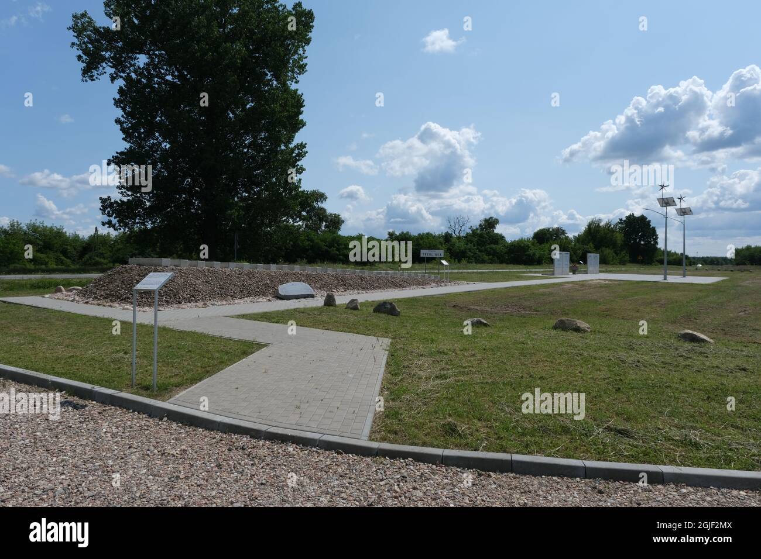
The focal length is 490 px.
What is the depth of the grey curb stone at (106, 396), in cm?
597.3
